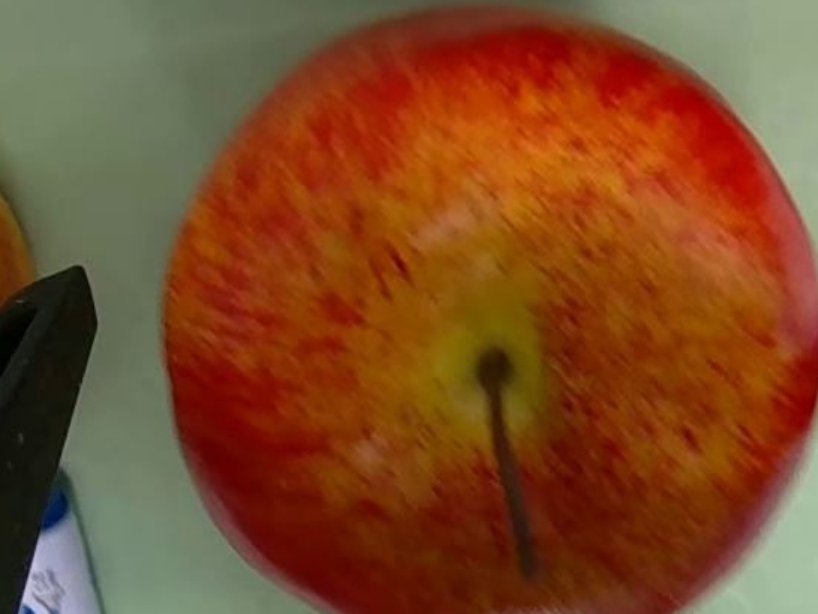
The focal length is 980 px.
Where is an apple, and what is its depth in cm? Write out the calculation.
Location: (493, 309)
Endpoints: (210, 171), (777, 495)
Apparent size = sqrt((777 - 210)^2 + (495 - 171)^2) = 653 px
Physical size: about 6.7 cm
Depth = focal length * physical size / apparent size = 980 * 6.7 / 653 = 10.1 cm
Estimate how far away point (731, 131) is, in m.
0.094
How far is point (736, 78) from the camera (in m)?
0.156
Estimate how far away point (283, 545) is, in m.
0.105
